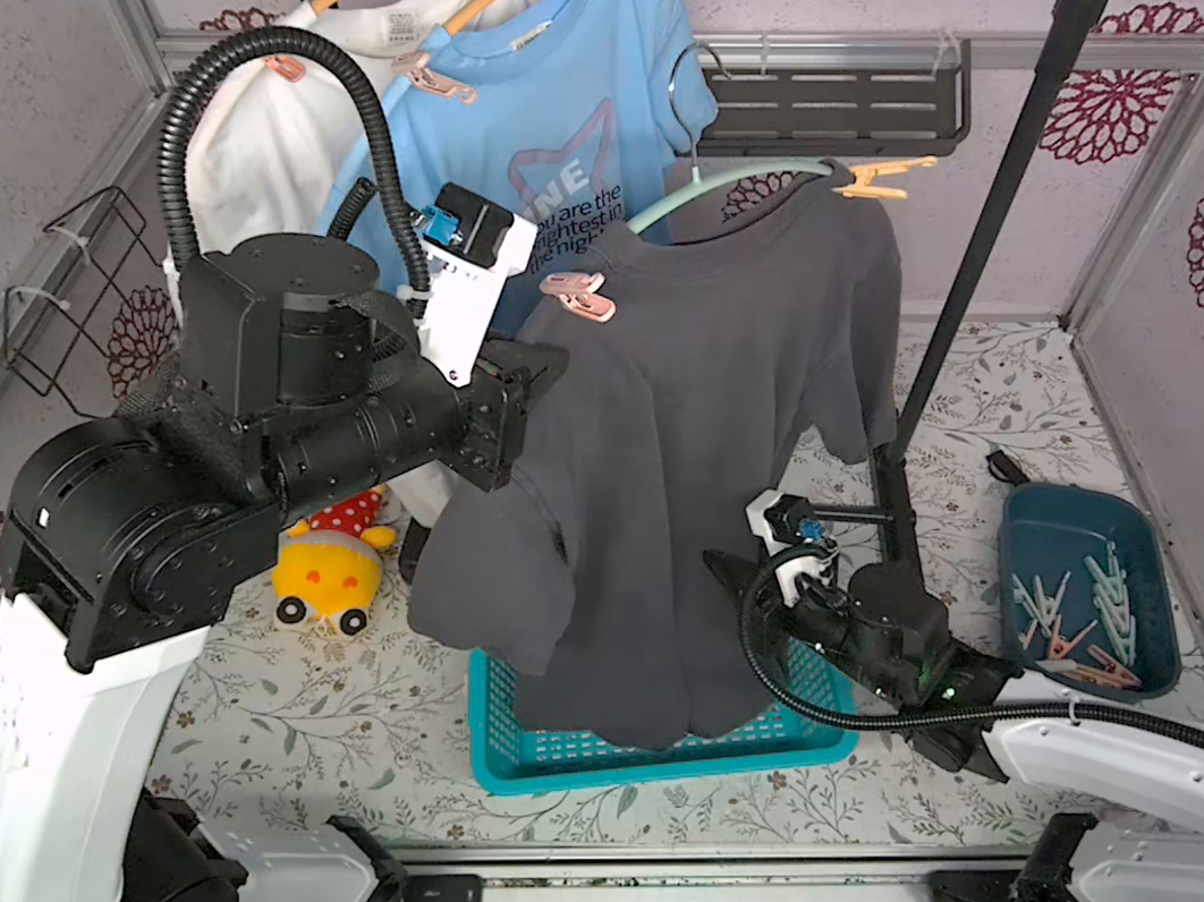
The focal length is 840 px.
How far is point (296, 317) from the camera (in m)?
0.322
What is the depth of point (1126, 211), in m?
1.120
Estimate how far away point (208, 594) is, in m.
0.331
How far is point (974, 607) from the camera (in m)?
0.956
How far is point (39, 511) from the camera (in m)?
0.308
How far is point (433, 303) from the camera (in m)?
0.408
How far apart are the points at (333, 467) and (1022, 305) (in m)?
1.170
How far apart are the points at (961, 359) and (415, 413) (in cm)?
97.4
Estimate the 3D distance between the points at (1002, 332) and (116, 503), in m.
1.181
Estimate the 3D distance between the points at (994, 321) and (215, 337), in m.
1.160
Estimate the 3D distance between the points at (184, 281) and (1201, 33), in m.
1.088
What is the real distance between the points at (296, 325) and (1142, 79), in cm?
105.1
